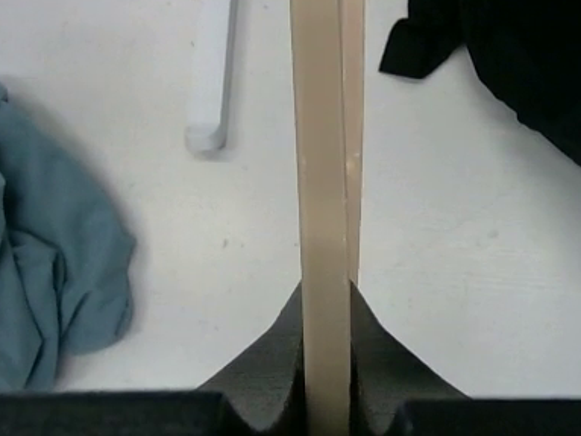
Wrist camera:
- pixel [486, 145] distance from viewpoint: 18 inches
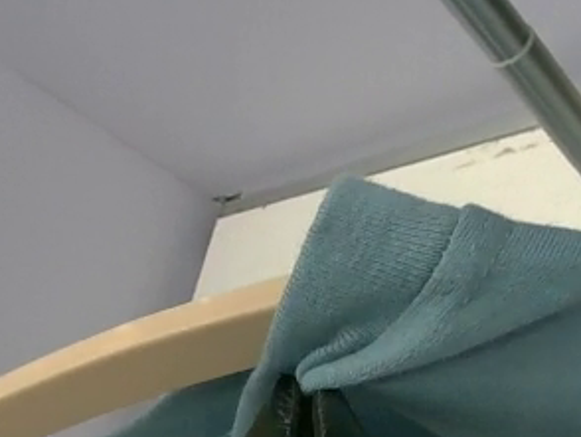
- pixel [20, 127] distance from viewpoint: 35 inches
